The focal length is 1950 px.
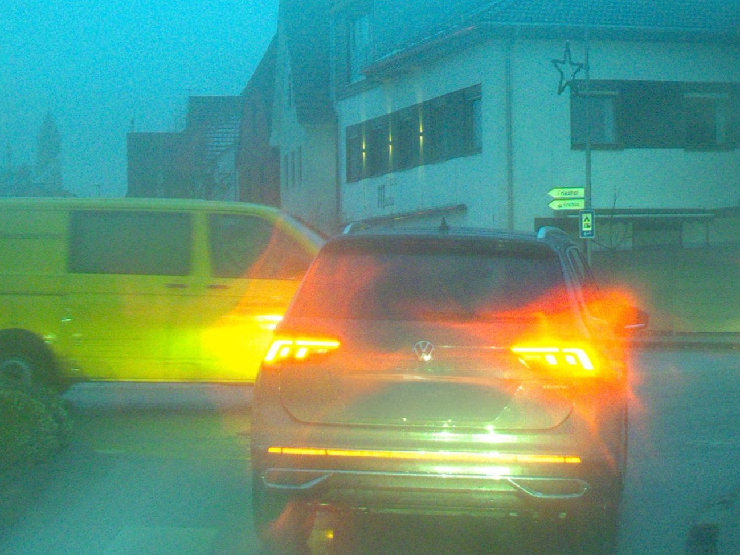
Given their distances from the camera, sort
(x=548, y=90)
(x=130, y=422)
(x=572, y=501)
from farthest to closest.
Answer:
(x=548, y=90)
(x=130, y=422)
(x=572, y=501)

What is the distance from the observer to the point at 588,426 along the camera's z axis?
29.1 feet

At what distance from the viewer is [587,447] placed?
8.77m

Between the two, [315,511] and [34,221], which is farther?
[34,221]

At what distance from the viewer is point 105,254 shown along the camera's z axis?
17.7 m

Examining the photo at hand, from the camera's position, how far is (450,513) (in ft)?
29.0

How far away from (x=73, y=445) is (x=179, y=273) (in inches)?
209

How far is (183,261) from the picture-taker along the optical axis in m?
17.7

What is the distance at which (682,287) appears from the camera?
43.4 metres

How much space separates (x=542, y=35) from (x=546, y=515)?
39.6 m

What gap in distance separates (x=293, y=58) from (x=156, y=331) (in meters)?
55.2

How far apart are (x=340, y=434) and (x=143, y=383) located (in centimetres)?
900

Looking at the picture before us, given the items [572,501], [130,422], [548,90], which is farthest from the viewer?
[548,90]

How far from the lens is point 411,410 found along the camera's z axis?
894 cm

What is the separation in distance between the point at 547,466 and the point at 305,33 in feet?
209

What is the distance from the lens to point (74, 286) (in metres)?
17.7

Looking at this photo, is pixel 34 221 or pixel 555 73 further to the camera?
pixel 555 73

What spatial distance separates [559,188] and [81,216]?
28.4 m

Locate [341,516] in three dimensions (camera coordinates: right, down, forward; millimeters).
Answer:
(-130, 1084, 8927)

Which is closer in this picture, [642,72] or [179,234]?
[179,234]

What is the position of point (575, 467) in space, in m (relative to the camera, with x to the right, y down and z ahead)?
(0.93, 0.85, 8.79)

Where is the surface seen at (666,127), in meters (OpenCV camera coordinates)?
(7.41, -3.72, 48.65)

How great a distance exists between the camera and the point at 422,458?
880 cm
